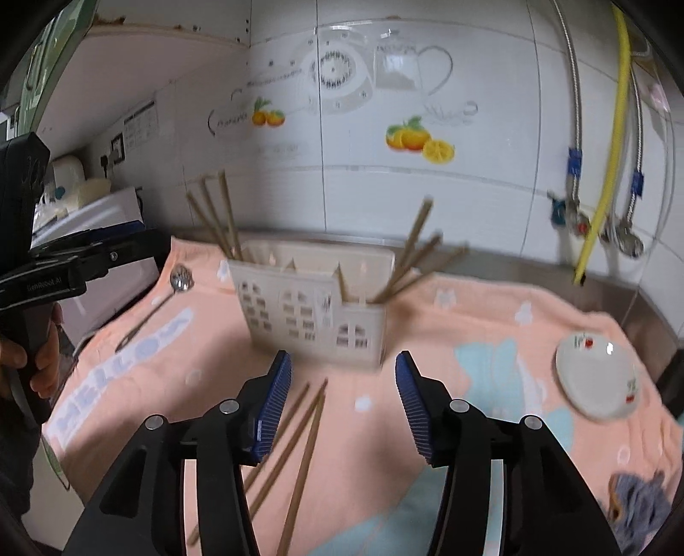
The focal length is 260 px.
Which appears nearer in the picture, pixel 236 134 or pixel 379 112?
pixel 379 112

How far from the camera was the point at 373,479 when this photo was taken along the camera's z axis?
0.683ft

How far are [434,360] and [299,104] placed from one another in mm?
429

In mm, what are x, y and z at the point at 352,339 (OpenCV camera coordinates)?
(13, 55, 299)

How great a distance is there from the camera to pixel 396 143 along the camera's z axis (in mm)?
327

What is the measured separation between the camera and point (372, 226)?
0.409 m

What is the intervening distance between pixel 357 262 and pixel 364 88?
0.256 m

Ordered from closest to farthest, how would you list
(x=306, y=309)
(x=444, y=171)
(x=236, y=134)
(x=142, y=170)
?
(x=306, y=309) < (x=444, y=171) < (x=236, y=134) < (x=142, y=170)

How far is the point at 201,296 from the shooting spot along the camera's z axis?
48.7cm

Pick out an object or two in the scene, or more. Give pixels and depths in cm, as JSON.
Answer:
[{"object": "white slotted plastic caddy", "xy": [310, 308], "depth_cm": 28.5}, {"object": "peach towel", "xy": [449, 325], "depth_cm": 39.4}]

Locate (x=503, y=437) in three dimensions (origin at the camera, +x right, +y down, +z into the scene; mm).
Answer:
(50, 45, 60)

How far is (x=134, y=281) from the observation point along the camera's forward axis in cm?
46.7

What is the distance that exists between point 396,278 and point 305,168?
0.876ft

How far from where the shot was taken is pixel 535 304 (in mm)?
344

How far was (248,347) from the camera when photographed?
36.8 cm

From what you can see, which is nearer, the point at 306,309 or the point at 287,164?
the point at 306,309

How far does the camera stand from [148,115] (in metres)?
0.388

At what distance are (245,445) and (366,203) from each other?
1.251ft
